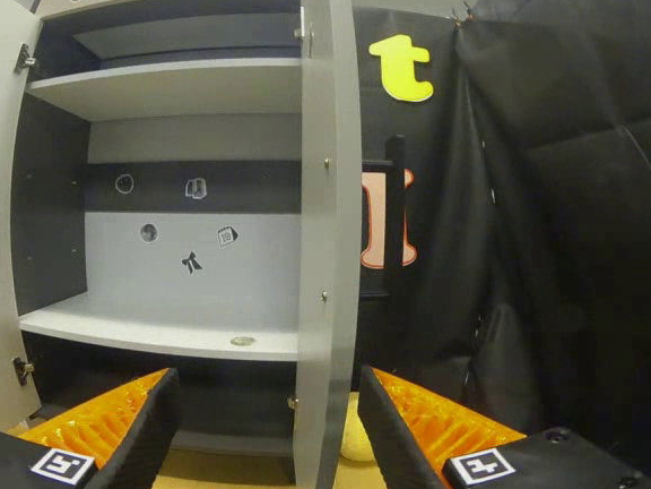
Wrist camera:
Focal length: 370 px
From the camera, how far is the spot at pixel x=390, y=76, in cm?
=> 95.5 cm
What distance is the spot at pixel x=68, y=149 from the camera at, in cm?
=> 52.9 cm
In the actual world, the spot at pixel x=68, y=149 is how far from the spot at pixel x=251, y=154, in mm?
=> 358 mm
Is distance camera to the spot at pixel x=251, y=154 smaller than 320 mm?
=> nope
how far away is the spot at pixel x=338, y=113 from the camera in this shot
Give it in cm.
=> 17.7 cm
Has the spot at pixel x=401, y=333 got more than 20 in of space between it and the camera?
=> yep
